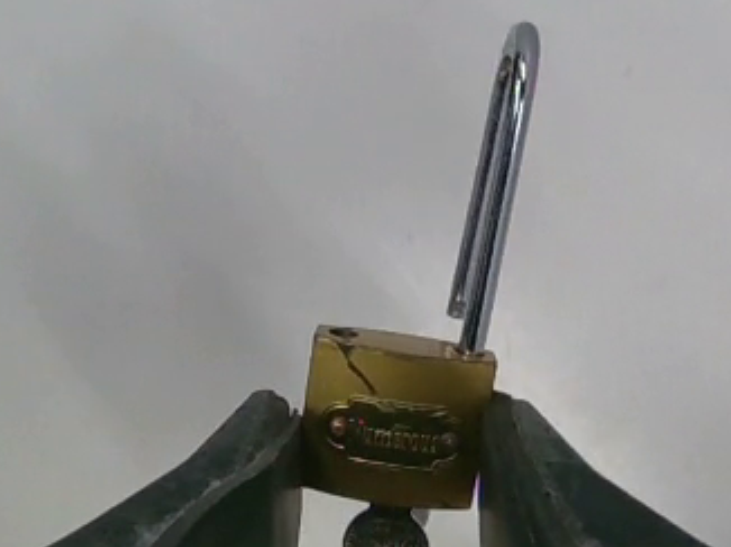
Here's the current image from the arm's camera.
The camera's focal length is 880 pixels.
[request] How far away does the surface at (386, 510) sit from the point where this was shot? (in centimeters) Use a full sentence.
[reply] Seen from the camera, the surface at (386, 510) lies at a depth of 14.3 cm.
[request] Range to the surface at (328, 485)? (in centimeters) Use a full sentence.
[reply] In this image, the depth of the surface at (328, 485) is roughly 13.8 cm.
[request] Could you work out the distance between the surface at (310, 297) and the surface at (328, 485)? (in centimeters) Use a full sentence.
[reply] From the surface at (310, 297) to the surface at (328, 485) it is 26.0 cm.
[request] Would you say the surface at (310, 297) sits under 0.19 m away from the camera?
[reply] no
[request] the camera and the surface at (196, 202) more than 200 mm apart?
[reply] yes
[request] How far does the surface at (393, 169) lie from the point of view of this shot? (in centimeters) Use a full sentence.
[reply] The z-distance from the camera to the surface at (393, 169) is 41.1 cm.
